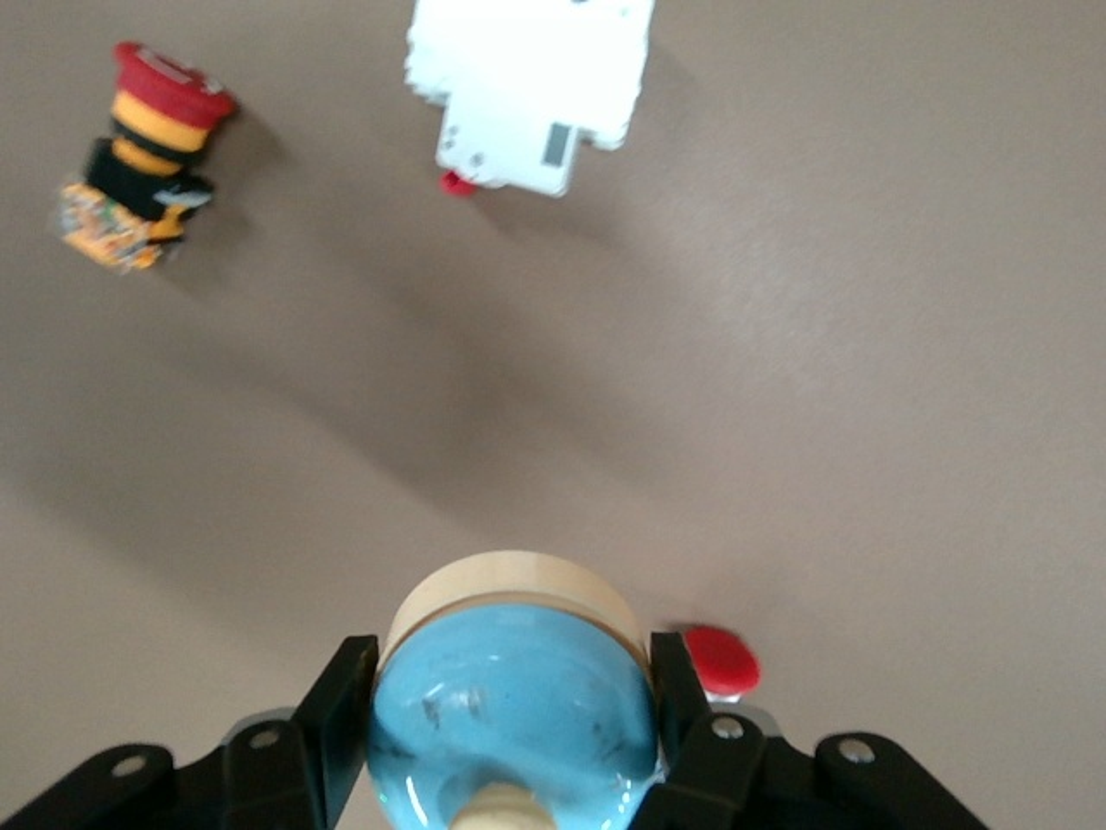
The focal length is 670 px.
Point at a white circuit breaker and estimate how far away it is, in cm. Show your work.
Pixel: (533, 83)
Endpoints: (425, 98), (638, 98)
Apparent span = 638 - 425 = 213 px
Real span ~ 7.4 cm
Depth = focal length * real span / apparent span = 670 * 7.4 / 213 = 23.3 cm
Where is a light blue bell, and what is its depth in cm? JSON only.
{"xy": [519, 735], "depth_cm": 11.5}
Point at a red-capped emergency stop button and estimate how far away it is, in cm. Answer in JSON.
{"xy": [144, 161], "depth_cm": 24.4}
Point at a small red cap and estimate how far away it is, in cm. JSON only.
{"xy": [721, 657], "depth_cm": 29.1}
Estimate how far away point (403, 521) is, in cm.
30.5
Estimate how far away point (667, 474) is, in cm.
29.1
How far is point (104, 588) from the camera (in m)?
0.326
